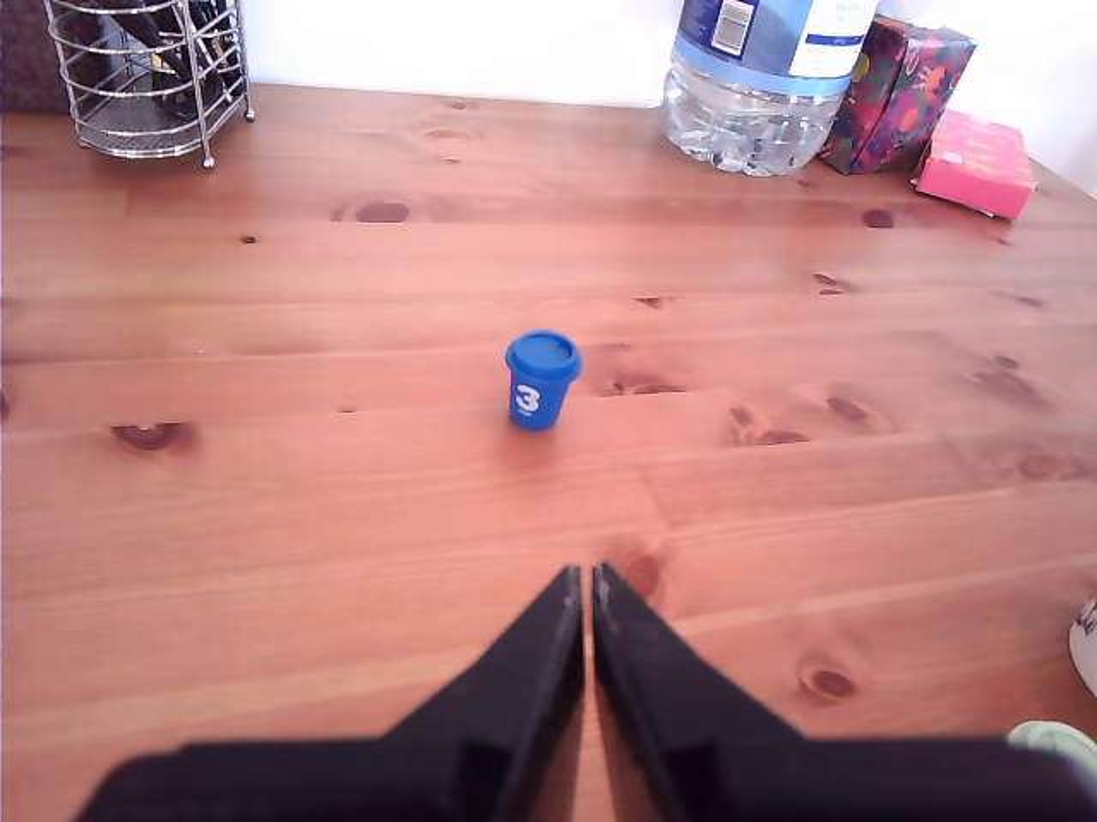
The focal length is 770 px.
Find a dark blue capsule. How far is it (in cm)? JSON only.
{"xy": [542, 379], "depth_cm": 32.4}
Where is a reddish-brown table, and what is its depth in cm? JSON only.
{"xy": [341, 480], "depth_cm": 31.6}
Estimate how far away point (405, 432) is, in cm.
34.0
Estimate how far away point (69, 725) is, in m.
0.234
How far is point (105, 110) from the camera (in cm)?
47.7
